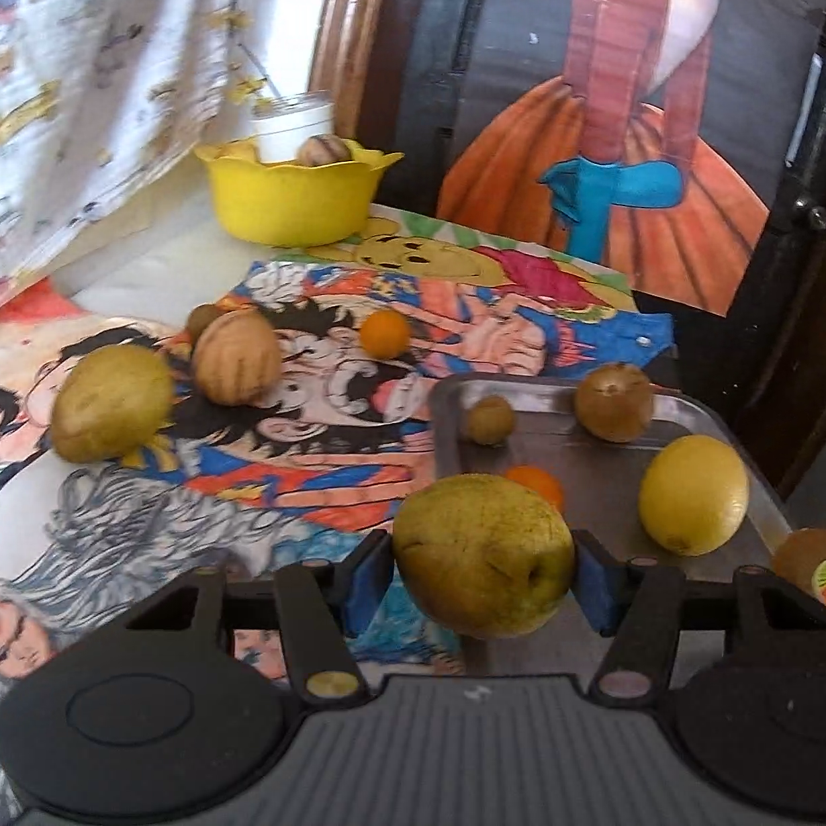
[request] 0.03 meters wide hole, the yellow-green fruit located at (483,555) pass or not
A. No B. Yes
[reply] A
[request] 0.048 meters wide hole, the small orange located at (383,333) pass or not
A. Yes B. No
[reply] A
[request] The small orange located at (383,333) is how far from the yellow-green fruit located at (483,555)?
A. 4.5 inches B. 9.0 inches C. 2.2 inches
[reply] B
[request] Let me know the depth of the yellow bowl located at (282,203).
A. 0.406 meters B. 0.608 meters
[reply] A
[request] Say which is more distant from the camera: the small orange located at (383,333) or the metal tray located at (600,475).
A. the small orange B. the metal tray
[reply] A
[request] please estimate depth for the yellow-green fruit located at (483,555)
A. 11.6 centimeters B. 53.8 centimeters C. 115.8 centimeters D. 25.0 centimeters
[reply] A
